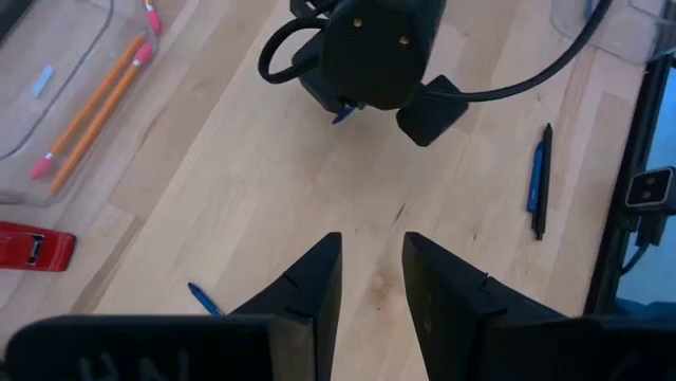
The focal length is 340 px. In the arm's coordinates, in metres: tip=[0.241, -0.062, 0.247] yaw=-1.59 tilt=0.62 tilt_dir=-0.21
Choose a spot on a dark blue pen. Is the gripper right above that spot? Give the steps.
Dark blue pen: at (207, 303)
Where the gripper would land: (318, 276)
Offset right in the picture ≈ -0.110 m
Offset up in the picture ≈ -0.027 m
Picture right, in the arm's axes = (cos(yaw), sin(yaw)) = (cos(-1.59), sin(-1.59)) = (-0.019, -1.000)
Picture up, in the arm's axes = (-sin(yaw), cos(yaw)) = (1.000, -0.019)
Move = offset right * picture right + offset up * picture up = -0.110 * (-0.019, -1.000) + (-0.027) * (1.000, -0.019) = (-0.025, 0.111) m
Target = tip + move = (0.241, -0.062) + (-0.025, 0.111) = (0.216, 0.049) m
Length of the move = sqrt((-0.025)^2 + 0.111^2) = 0.114 m
Lined up (within 0.02 m)? 0.114 >= 0.02, so no
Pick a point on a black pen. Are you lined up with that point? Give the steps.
Black pen: at (547, 135)
Where the gripper would land: (318, 276)
Offset right in the picture ≈ 0.275 m
Offset up in the picture ≈ 0.166 m
Picture right, in the arm's axes = (cos(yaw), sin(yaw)) = (cos(-1.59), sin(-1.59)) = (-0.019, -1.000)
Picture up, in the arm's axes = (-sin(yaw), cos(yaw)) = (1.000, -0.019)
Move = offset right * picture right + offset up * picture up = 0.275 * (-0.019, -1.000) + 0.166 * (1.000, -0.019) = (0.161, -0.278) m
Target = tip + move = (0.241, -0.062) + (0.161, -0.278) = (0.402, -0.340) m
Length of the move = sqrt(0.161^2 + (-0.278)^2) = 0.321 m
Lined up (within 0.02 m)? 0.321 >= 0.02, so no
